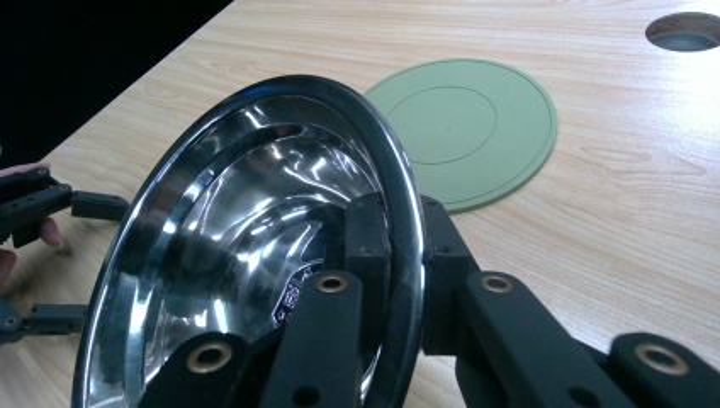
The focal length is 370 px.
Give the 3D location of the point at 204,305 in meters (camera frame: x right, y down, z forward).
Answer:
(-0.070, 0.045, 0.167)

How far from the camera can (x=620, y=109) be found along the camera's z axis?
244 millimetres

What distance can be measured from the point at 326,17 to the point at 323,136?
13.82 inches

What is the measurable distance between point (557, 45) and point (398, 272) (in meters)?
0.304

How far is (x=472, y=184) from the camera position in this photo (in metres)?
0.237

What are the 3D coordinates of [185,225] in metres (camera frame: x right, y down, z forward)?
(-0.081, 0.010, 0.172)

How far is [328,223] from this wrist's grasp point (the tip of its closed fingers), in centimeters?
5.0

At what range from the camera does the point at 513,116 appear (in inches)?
10.29

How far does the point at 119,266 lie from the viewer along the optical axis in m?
0.161

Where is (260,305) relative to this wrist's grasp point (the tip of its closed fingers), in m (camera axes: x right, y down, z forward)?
(-0.052, 0.035, 0.048)

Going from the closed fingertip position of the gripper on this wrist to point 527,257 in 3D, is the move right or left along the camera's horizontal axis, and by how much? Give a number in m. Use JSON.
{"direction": "right", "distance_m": 0.085}

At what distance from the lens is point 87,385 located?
0.127 meters

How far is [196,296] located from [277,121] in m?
0.088

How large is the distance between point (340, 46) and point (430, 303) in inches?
14.40

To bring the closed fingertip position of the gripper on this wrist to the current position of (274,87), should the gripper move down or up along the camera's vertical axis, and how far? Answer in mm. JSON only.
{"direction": "up", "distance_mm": 55}

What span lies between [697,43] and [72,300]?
0.517 meters

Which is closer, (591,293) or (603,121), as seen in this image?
(591,293)

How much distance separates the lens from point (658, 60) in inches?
10.23

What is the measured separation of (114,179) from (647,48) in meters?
0.474

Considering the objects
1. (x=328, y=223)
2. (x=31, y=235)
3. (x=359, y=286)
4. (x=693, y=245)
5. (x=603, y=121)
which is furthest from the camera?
(x=31, y=235)

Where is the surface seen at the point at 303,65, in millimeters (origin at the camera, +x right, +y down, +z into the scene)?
(-58, -147, 389)

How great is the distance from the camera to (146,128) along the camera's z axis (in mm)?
405

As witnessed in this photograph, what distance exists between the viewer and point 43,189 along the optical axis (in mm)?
289

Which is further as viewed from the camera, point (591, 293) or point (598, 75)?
point (598, 75)

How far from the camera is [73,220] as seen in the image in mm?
344

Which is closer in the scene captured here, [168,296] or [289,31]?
[168,296]

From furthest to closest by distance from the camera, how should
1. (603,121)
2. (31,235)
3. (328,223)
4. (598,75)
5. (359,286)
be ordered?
1. (31,235)
2. (598,75)
3. (603,121)
4. (328,223)
5. (359,286)
